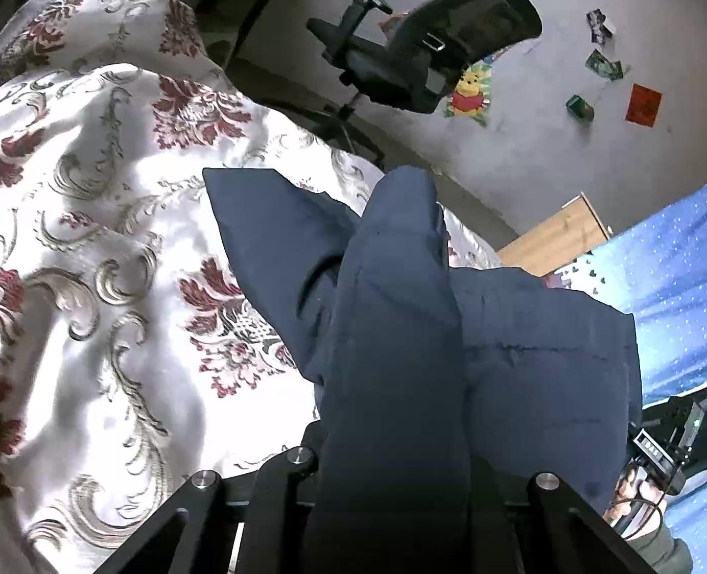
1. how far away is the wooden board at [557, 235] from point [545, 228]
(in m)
0.093 meters
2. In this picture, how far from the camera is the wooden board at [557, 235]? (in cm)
126.2 centimeters
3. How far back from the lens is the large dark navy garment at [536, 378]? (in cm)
12.7 centimeters
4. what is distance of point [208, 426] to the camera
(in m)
0.201 meters
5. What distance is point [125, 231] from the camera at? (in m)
0.221 meters
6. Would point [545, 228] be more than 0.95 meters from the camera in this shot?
Yep
